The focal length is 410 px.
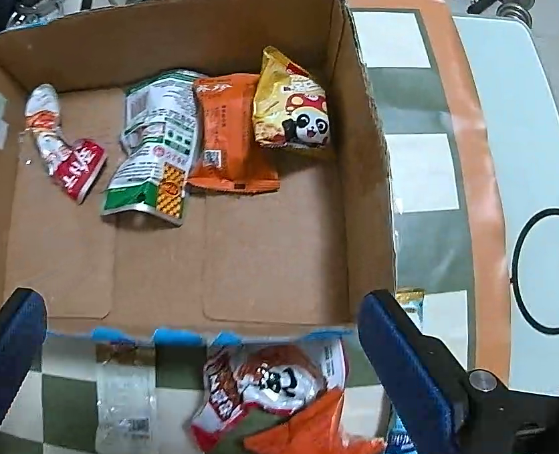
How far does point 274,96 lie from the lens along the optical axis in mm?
313

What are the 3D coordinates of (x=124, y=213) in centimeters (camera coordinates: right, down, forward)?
(-13.4, -1.0, 34.2)

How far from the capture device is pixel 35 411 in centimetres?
31.0

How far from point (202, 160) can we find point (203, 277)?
0.316 feet

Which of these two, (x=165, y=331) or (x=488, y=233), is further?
(x=488, y=233)

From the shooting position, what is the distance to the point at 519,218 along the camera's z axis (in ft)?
1.173

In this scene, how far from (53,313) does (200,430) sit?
0.162 metres

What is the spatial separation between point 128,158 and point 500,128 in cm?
36.3

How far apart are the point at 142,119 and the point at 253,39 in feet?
0.394

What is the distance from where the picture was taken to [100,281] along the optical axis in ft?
1.074

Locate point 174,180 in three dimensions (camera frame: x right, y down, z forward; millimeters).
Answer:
(-87, -38, 333)

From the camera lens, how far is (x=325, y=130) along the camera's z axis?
315mm

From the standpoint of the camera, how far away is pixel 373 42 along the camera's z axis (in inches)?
15.19

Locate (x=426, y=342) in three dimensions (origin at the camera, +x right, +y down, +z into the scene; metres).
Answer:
(0.036, 0.028, 0.094)

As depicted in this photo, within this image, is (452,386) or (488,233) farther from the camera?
(488,233)

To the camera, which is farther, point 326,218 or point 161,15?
point 326,218

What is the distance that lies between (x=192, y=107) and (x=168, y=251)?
12.8cm

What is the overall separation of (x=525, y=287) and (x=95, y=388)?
1.319ft

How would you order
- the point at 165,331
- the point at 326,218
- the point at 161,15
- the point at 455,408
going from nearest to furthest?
the point at 455,408
the point at 165,331
the point at 161,15
the point at 326,218

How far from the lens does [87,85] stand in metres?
0.358

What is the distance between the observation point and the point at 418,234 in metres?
0.350

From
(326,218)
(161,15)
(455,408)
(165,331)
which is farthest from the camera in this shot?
(326,218)

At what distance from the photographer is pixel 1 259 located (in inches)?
12.61
